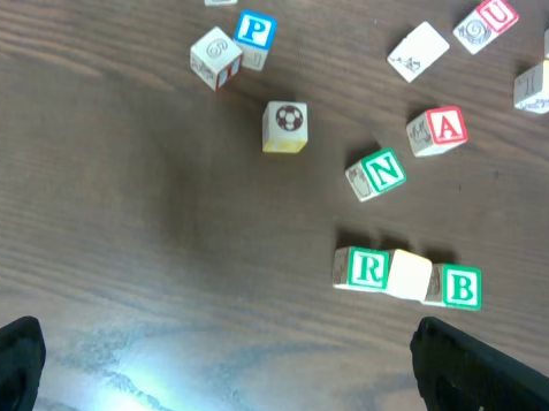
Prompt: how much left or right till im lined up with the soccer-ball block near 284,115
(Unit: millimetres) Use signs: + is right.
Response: 46

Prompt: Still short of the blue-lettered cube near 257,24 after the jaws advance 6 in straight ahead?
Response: Yes.

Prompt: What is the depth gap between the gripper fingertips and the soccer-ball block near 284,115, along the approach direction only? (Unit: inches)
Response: 8.5

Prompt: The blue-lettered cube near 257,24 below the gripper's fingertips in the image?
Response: No.

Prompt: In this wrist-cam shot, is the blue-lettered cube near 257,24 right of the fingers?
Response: Yes.

